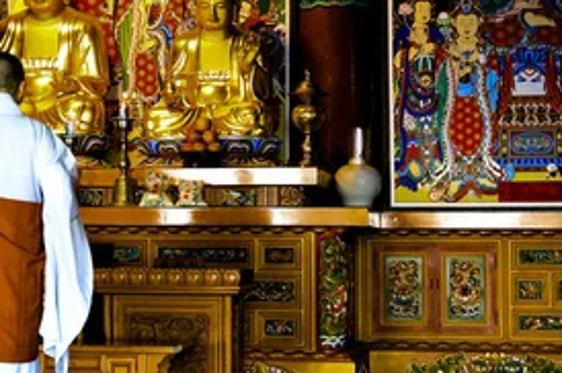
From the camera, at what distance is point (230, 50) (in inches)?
339

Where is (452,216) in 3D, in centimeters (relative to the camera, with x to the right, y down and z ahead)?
(89, 15, 824)

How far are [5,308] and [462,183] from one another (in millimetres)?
4091

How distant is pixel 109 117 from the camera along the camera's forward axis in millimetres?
8959

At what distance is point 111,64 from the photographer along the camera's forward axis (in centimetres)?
905

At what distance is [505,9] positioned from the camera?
8.62 m

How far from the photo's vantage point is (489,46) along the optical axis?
339 inches

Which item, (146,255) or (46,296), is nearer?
(46,296)

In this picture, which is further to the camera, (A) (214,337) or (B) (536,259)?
(B) (536,259)

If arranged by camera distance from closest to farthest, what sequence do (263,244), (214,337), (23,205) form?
1. (23,205)
2. (214,337)
3. (263,244)

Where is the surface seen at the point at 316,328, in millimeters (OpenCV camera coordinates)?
(167, 668, 7372)

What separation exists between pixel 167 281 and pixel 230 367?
0.42 meters

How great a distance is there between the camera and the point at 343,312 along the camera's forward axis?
7429 mm

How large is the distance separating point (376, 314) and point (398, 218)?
0.53 meters

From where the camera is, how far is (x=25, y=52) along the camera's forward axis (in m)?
8.85

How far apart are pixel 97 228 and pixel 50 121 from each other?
142 cm

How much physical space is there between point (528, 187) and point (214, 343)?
2917mm

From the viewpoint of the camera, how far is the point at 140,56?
908 cm

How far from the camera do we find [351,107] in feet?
27.7

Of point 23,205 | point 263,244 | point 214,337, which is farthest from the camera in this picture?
point 263,244

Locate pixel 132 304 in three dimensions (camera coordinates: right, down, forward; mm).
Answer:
(-597, 474, 6253)

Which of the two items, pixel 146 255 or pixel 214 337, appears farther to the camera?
pixel 146 255

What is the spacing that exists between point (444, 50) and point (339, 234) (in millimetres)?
1673
